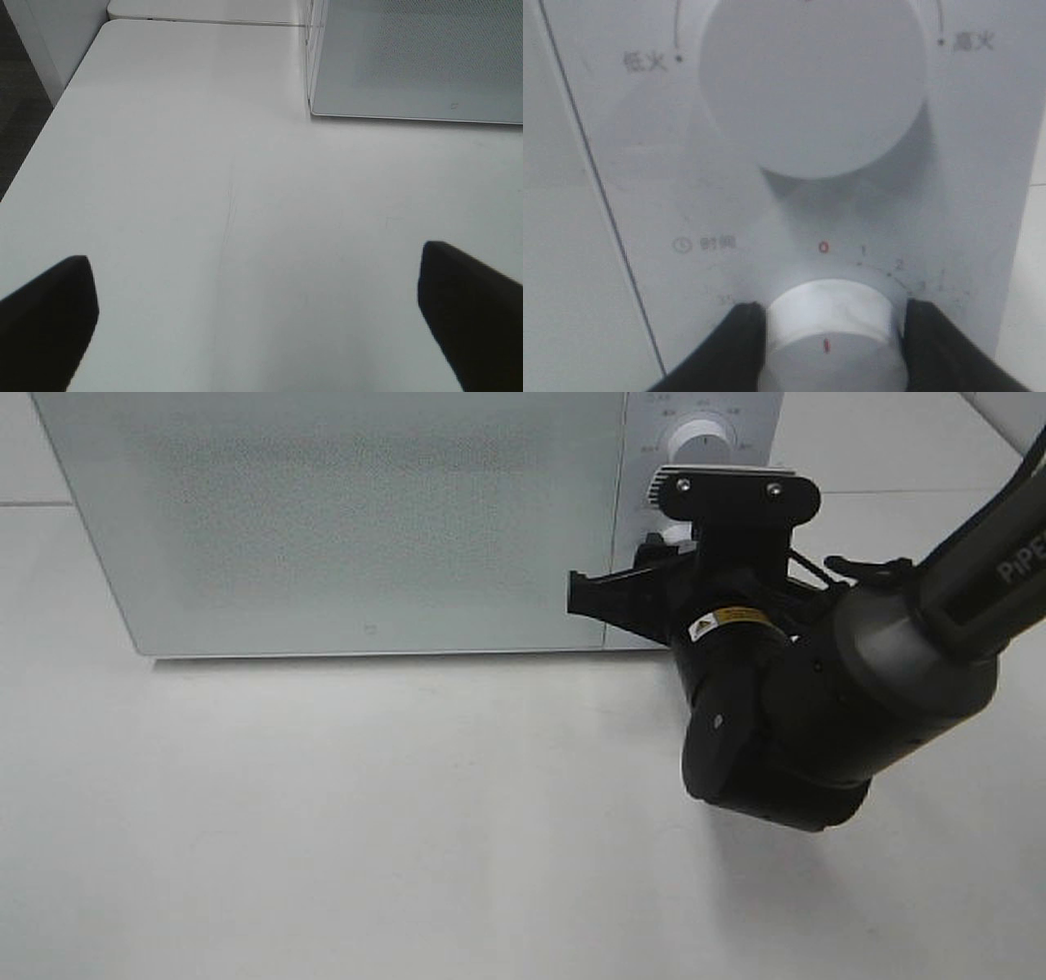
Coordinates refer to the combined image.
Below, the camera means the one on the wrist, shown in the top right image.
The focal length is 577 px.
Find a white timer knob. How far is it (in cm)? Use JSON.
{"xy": [826, 357], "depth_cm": 11.4}
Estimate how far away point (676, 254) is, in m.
0.12
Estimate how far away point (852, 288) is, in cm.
12.2
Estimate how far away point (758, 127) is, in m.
0.09
